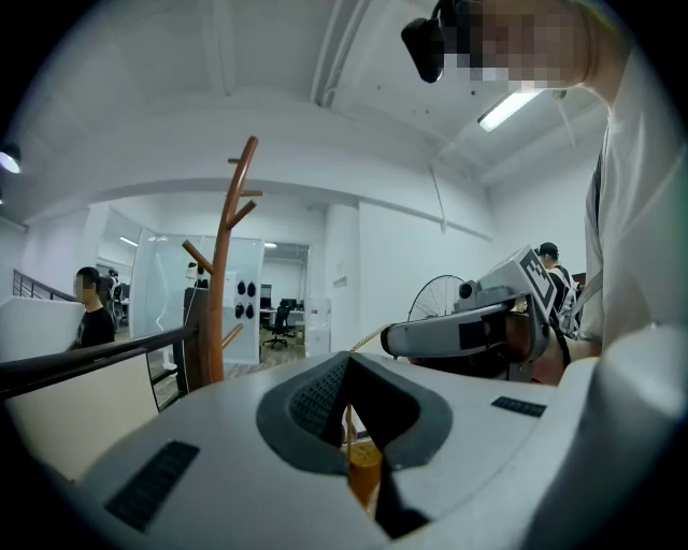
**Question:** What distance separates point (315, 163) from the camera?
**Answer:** 1.32 m

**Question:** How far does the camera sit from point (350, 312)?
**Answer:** 1.51 m

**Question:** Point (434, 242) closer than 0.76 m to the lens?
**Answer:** No

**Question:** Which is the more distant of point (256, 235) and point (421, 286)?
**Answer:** Point (256, 235)

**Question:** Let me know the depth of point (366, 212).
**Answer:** 1.44 m

